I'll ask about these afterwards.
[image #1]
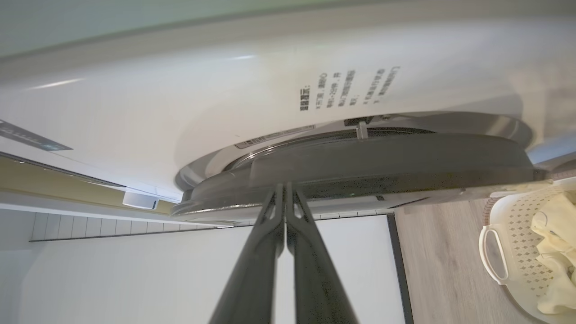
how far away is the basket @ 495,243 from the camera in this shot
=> About 16.1 in.
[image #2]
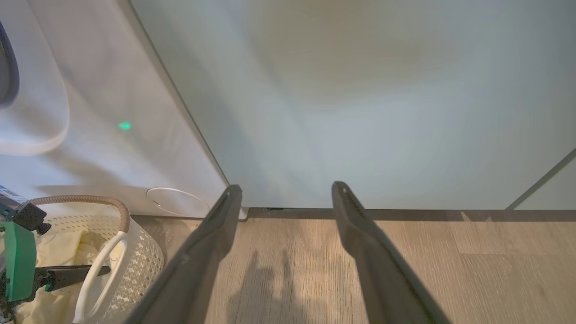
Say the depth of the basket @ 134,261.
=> About 13.0 in.
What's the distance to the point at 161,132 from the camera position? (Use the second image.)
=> About 9.9 in.
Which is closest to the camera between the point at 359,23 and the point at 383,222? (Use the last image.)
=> The point at 359,23.
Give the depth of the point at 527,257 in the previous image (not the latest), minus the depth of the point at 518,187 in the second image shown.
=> 4.7 in.
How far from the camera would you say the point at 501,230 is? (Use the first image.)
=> About 16.1 in.
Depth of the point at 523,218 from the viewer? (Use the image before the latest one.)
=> About 15.6 in.
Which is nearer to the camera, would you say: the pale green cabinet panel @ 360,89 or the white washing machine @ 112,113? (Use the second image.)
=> The pale green cabinet panel.
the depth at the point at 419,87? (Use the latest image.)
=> About 7.2 in.
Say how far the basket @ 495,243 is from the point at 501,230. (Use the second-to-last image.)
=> About 1.1 in.
